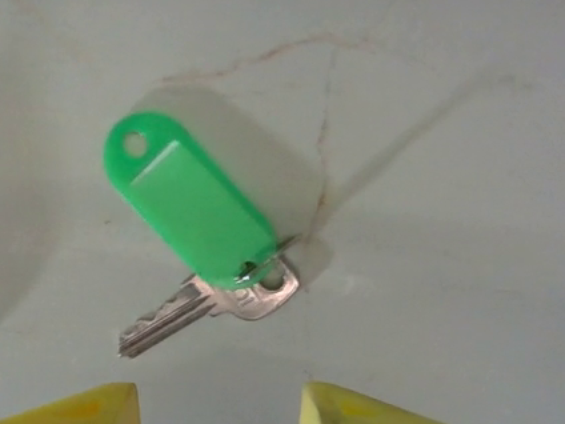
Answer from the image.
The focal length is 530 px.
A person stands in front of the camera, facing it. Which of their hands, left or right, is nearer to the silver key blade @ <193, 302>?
Right.
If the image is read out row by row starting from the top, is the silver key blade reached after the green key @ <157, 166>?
Yes.
